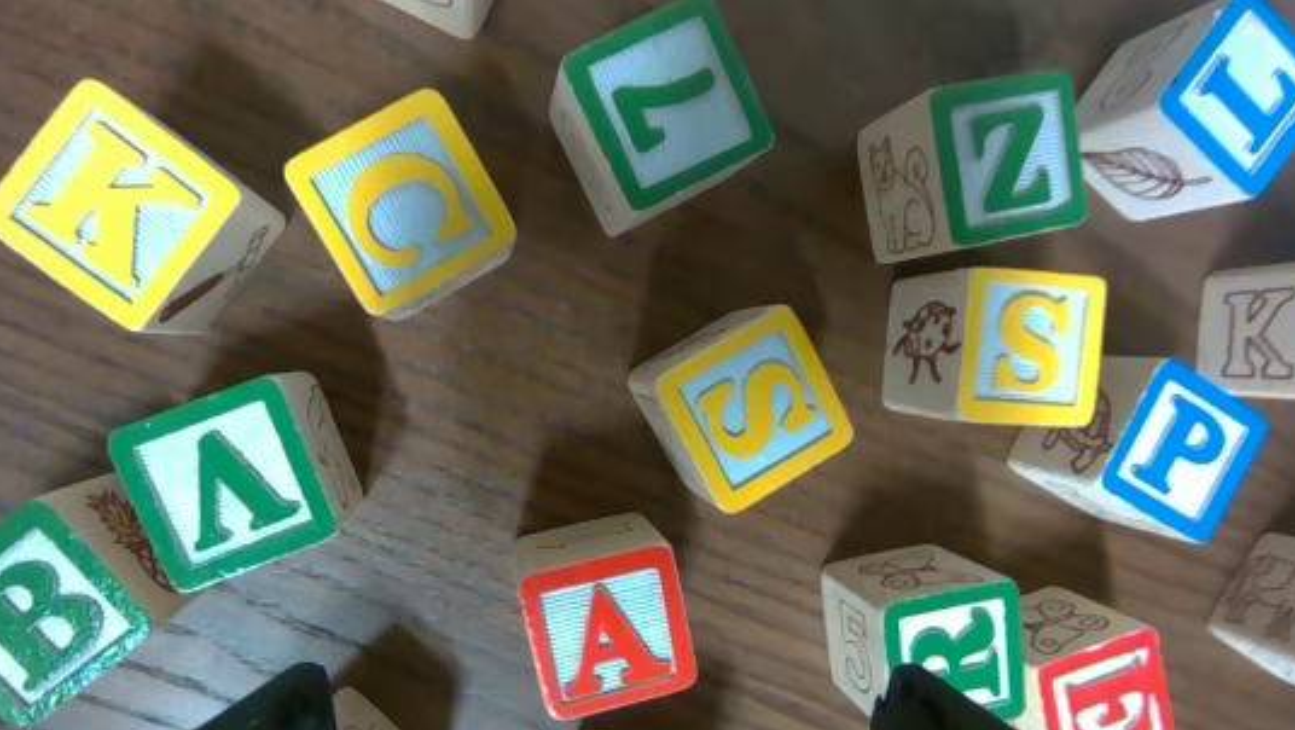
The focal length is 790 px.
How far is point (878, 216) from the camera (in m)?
0.171
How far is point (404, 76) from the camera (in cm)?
15.9
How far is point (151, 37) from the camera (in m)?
0.152
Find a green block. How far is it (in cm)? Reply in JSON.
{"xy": [27, 617], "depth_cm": 13.0}
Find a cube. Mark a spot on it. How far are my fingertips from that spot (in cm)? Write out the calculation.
Where the fingertips would meet: at (592, 711), depth ~ 9.5 cm
Cube: at (114, 206), depth ~ 12.6 cm
Ahead = object depth - fingertip depth = 12.6 - 9.5 = 3.1 cm
Right of the fingertips ~ -7.8 cm
Down from the fingertips ~ -7.1 cm
Distance = sqrt(ahead**2 + right**2 + down**2) = sqrt(3.1**2 + (-7.8)**2 + (-7.1)**2) = 11.0 cm
